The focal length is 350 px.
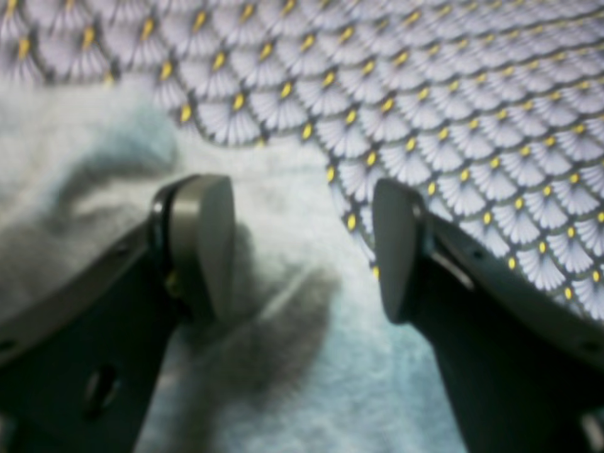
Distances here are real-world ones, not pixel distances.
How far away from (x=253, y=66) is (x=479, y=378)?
0.176 meters

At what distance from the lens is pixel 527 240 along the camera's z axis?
0.653ft

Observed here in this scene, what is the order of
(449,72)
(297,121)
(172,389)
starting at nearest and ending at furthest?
1. (172,389)
2. (297,121)
3. (449,72)

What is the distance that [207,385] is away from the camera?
0.132 metres

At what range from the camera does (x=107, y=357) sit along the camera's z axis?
2.70 inches

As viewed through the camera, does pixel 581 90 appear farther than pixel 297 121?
Yes

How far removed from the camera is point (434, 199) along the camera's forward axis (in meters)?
0.189

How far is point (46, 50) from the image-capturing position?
0.158 m

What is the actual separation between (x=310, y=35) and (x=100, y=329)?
0.635 feet

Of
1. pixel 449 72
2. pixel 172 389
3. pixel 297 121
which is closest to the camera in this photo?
pixel 172 389

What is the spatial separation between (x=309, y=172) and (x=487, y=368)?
0.124 m

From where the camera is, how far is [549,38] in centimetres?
26.4

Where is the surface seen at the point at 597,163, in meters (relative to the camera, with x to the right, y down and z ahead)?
(0.200, -0.043, 0.232)

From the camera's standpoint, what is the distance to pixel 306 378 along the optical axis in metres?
0.139

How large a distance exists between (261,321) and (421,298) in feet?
0.247

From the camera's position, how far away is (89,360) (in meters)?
0.064

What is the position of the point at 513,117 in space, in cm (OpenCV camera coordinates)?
(13.9, -7.2, 22.6)

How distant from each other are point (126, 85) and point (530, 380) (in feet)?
0.604

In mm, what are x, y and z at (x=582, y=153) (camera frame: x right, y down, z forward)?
(190, -50, 231)

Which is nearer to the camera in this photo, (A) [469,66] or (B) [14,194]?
(B) [14,194]

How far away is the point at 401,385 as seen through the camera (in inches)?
5.85

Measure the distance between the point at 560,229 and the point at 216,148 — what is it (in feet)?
0.676

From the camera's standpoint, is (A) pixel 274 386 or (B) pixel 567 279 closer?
(A) pixel 274 386
